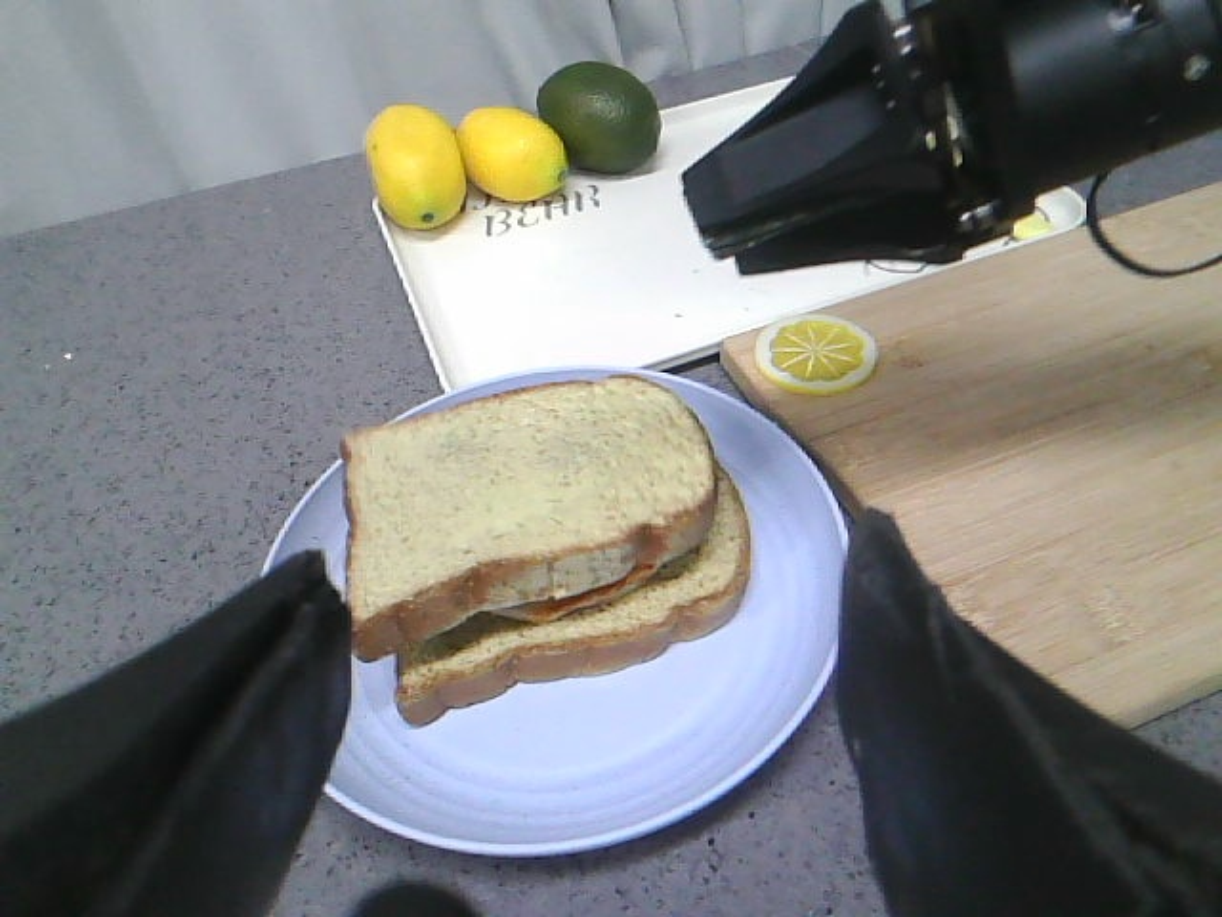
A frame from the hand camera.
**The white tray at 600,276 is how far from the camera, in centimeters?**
approx. 54.6 centimeters

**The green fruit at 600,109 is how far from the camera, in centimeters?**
approx. 59.5 centimeters

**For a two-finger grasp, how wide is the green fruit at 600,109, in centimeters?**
approx. 6.3 centimeters

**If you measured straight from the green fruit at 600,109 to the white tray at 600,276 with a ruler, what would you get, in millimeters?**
approx. 123 millimeters

